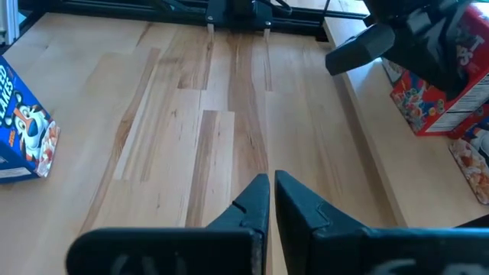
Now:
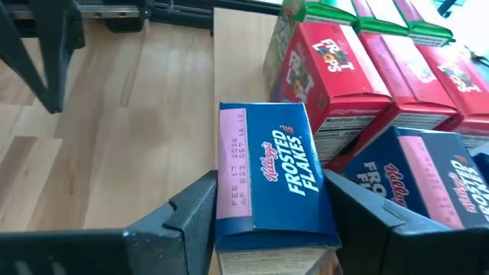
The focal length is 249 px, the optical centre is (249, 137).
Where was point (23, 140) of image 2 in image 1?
[209, 112]
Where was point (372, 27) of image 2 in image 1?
out of view
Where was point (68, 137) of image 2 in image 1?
[238, 111]
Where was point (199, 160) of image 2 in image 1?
[338, 129]
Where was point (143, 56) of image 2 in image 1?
[271, 56]
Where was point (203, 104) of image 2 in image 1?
[328, 89]
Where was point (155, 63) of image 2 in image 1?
[282, 60]
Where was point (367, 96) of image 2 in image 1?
out of view
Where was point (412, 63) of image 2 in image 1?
out of view
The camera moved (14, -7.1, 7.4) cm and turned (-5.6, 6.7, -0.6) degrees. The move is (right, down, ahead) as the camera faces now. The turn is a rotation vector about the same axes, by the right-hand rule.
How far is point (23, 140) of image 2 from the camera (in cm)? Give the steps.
Match in image 1: (209, 112)
Lens distortion: small
Without the rotation = (209, 112) rotated by (5.6, -6.7, 0.6) degrees = (178, 85)
Parallax in x = 178 - 23 = 155 px
Pixels from centre = 178 - 249 = -71 px
Depth = (focal length * move right - pixels from centre * move ahead) / parallax = (249 * 14 - (-71) * 7.4) / 155 = (3486 - (-525.4)) / 155 = 4011.4 / 155 = 25.9 cm
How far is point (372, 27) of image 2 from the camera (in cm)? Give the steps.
Match in image 1: out of view, so can't triangulate
Depth ≈ 18.1 cm
